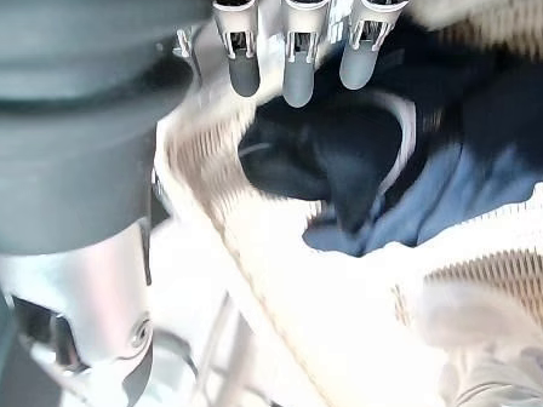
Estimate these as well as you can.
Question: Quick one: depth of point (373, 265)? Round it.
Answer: Somewhere near 14 inches.

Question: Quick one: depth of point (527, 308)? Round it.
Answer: Somewhere near 14 inches.

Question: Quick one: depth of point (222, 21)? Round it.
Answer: Somewhere near 5 inches.

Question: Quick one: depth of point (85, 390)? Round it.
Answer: Somewhere near 4 inches.

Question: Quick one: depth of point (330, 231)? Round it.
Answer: Somewhere near 12 inches.

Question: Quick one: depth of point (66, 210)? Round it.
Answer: Somewhere near 3 inches.

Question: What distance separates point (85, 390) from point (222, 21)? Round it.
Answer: My estimate is 5 inches.

